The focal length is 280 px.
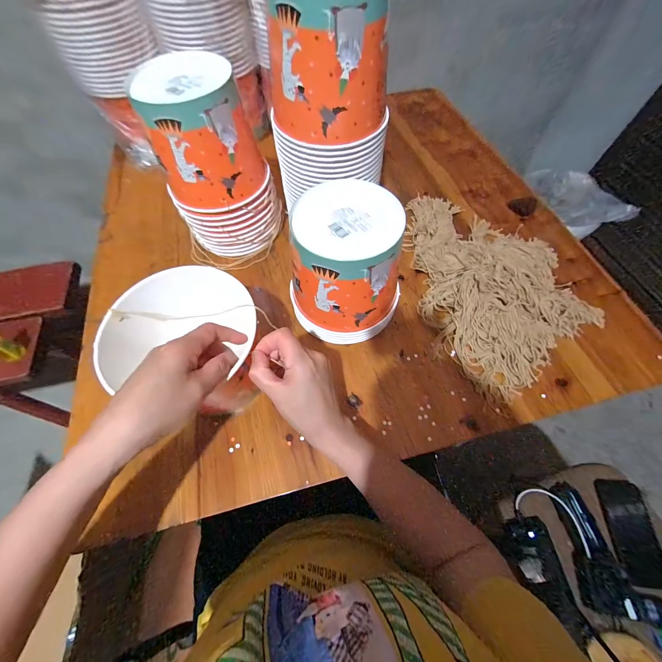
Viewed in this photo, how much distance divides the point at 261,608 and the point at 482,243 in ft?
1.766

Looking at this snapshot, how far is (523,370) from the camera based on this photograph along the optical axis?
0.395 metres

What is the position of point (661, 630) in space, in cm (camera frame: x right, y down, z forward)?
(55.5, 50.4, 47.8)

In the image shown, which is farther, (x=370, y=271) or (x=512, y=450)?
(x=512, y=450)

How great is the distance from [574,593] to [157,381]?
0.765 metres

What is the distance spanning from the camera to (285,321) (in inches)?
17.46

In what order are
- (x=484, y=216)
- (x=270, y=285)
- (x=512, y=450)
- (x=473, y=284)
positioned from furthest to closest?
(x=512, y=450) > (x=484, y=216) > (x=270, y=285) > (x=473, y=284)

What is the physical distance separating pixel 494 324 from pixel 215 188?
0.445m

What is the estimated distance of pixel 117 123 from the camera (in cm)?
54.9

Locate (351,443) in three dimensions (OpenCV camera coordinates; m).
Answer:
(0.021, 0.117, 0.295)

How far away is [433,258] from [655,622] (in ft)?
2.379

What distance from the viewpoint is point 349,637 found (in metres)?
0.209

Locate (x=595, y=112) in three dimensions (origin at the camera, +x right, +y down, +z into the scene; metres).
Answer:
(0.745, -0.616, 0.800)

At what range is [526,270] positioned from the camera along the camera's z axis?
442 mm

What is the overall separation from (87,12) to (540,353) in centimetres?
83.0

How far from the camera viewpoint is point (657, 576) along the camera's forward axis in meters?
0.513

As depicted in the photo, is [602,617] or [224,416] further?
[602,617]

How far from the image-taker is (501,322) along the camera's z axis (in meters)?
0.412

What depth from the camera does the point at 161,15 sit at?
18.37 inches

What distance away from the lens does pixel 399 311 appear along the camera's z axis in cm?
45.2

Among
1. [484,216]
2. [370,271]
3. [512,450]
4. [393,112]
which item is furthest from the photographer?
[393,112]

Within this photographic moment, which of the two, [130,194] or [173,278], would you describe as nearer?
[173,278]
